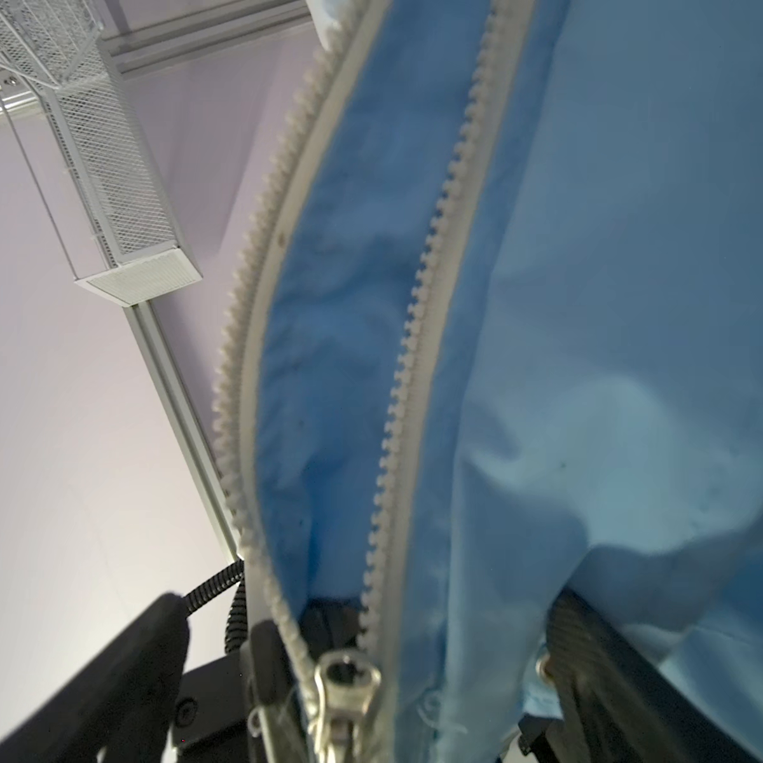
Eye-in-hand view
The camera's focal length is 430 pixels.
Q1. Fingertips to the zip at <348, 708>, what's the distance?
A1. Approximately 0.019 metres

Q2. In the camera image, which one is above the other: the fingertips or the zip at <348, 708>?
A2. The fingertips

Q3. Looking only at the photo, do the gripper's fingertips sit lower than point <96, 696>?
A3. No

